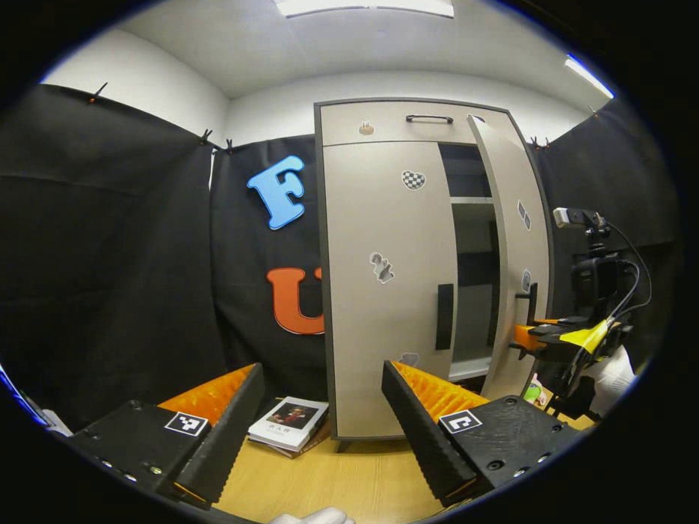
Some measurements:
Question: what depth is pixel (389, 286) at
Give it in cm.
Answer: About 43.4 cm.

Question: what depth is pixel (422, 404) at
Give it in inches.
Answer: About 3.6 in.

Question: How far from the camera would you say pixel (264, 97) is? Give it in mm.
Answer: About 1380 mm.

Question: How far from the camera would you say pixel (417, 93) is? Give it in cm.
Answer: About 131.1 cm.

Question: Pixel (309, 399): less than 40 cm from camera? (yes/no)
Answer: No.

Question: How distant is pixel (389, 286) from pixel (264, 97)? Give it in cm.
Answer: About 194.1 cm.

